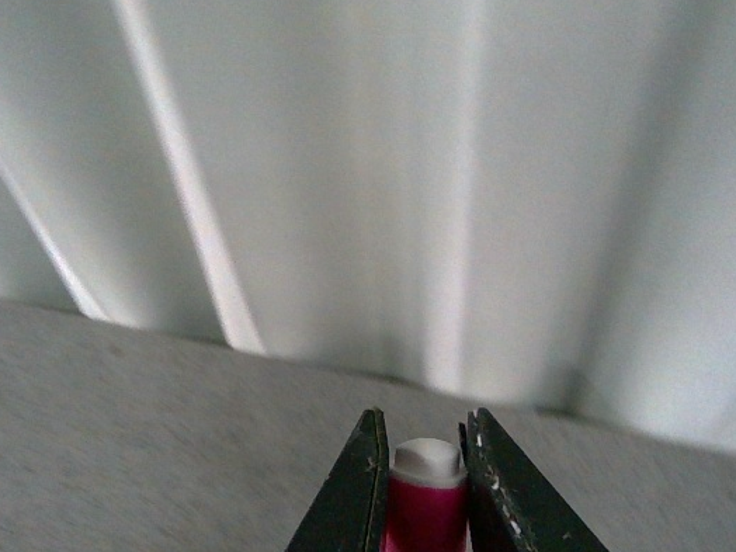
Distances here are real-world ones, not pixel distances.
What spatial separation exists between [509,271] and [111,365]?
0.280m

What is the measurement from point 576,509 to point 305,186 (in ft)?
0.794

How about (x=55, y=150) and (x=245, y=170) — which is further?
(x=55, y=150)

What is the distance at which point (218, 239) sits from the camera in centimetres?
35.3

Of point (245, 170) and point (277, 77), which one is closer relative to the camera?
point (277, 77)

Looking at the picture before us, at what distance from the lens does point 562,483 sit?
0.304 meters

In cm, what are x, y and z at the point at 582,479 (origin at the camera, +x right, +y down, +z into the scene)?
(11.9, 11.3, 30.4)

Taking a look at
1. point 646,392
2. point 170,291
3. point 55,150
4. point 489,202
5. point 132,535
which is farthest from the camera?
point 170,291

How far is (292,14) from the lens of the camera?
0.930 ft

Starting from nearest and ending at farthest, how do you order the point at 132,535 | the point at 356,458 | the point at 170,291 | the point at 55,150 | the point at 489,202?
the point at 356,458
the point at 489,202
the point at 132,535
the point at 55,150
the point at 170,291

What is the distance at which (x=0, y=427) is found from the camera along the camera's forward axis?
0.363m

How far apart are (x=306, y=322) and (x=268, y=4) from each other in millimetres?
212

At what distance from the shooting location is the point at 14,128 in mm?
345

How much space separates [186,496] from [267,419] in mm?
66

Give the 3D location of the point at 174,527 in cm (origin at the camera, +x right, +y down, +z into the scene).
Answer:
(-11.0, 14.3, 30.8)

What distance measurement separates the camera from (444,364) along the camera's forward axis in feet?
1.208

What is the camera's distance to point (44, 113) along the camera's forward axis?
346 mm

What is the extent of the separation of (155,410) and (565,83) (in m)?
0.308

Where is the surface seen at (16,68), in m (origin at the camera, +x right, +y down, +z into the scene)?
(-0.202, -0.119, 0.323)

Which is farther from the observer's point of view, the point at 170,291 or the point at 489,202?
the point at 170,291

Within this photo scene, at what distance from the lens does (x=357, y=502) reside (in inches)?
2.85

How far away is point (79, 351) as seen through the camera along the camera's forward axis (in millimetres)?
403

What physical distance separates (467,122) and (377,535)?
206 mm
